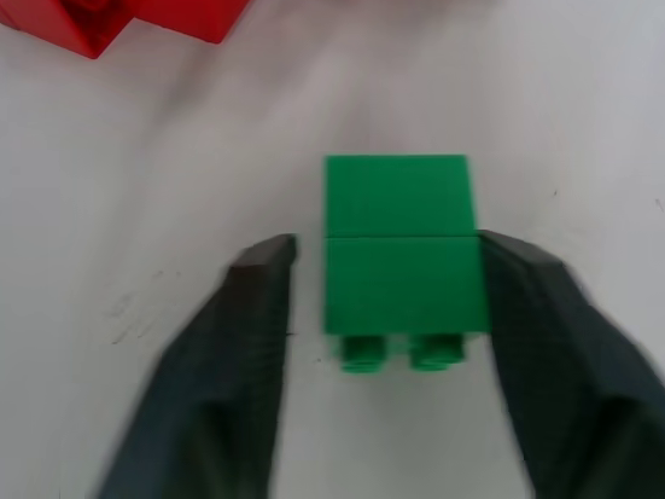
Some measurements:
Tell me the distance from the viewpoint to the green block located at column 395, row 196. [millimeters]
Around 104 mm.
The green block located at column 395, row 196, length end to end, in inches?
Somewhere around 1.2 in.
